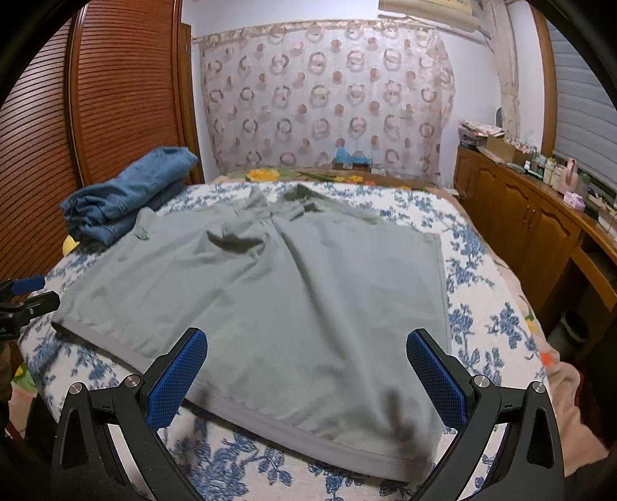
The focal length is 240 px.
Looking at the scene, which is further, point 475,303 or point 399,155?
point 399,155

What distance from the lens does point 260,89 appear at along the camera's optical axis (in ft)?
5.57

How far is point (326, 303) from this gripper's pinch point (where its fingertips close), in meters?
0.06

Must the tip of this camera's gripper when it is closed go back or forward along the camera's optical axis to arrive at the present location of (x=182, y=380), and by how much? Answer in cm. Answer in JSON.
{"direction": "back", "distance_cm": 4.6}

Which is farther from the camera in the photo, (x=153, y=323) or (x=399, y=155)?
(x=399, y=155)

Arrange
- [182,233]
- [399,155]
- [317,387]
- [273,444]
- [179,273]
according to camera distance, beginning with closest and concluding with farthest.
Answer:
[273,444] < [317,387] < [179,273] < [182,233] < [399,155]

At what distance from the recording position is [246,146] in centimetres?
204.1

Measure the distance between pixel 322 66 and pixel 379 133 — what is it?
77.6 cm

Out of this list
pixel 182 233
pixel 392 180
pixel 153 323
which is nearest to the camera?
pixel 153 323

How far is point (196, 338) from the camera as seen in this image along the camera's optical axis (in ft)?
0.35

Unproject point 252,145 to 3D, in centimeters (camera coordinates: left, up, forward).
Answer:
(53.0, 110.7, 203.3)

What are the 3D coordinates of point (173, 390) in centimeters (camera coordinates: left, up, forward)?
(5.3, -5.0, 7.3)

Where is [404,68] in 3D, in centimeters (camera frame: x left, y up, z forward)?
(-80.2, 162.3, 138.3)

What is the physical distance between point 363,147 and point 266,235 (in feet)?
6.41

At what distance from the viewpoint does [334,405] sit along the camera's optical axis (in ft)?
0.41

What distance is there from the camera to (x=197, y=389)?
132 millimetres

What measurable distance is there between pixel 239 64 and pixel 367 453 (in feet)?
8.14

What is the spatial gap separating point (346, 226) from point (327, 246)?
2.13 inches

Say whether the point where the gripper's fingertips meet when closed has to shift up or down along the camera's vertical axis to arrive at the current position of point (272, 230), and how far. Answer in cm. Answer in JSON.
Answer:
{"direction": "up", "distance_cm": 7.6}

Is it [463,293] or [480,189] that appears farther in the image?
[480,189]

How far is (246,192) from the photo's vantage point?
41.2 centimetres

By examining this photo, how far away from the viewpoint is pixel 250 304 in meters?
0.19

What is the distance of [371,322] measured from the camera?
0.17 meters

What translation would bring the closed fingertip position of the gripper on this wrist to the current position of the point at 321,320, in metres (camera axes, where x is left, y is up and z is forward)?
(-0.009, -0.007, 0.049)

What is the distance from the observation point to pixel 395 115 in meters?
1.66

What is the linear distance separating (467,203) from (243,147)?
209.4cm

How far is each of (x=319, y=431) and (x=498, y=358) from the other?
14.4 centimetres
